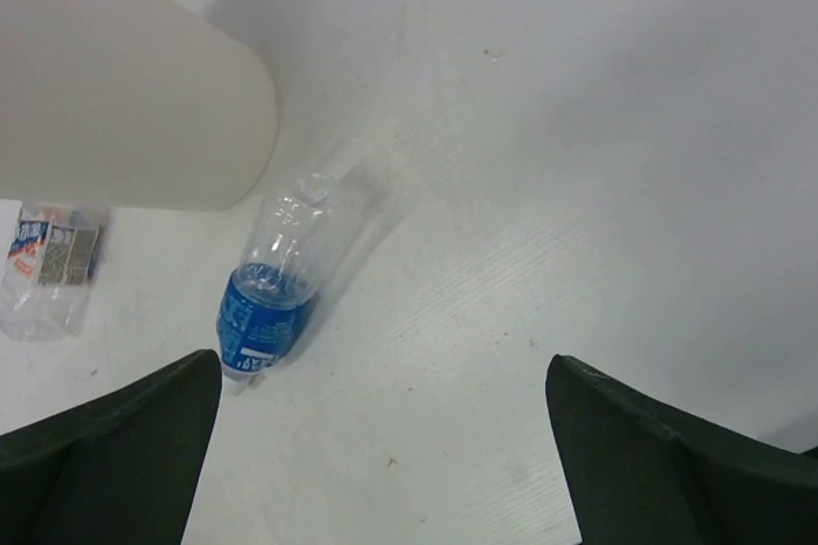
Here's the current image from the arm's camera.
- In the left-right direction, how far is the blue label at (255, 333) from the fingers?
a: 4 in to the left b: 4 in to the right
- a
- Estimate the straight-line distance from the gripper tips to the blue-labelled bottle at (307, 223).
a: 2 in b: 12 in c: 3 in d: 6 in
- b
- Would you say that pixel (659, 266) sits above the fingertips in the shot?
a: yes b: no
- a
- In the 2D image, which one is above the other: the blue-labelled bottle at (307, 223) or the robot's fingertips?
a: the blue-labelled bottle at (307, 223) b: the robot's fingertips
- a
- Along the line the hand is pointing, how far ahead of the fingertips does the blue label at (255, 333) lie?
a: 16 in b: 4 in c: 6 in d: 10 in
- c
